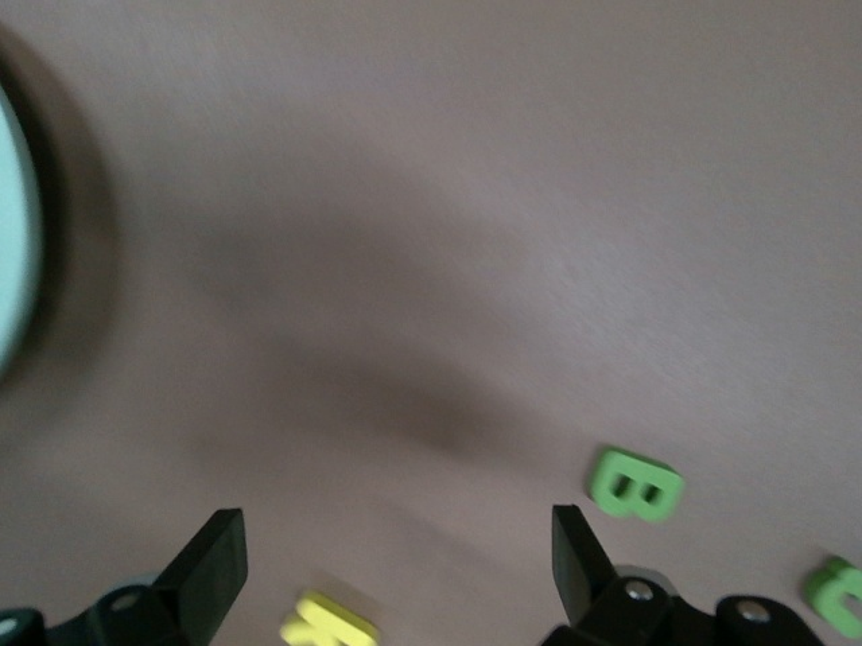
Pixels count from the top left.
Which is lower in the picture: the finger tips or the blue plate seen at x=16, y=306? the finger tips
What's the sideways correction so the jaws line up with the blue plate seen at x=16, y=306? left by 14.7 centimeters
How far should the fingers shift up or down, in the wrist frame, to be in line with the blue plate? up by 6.3 centimeters
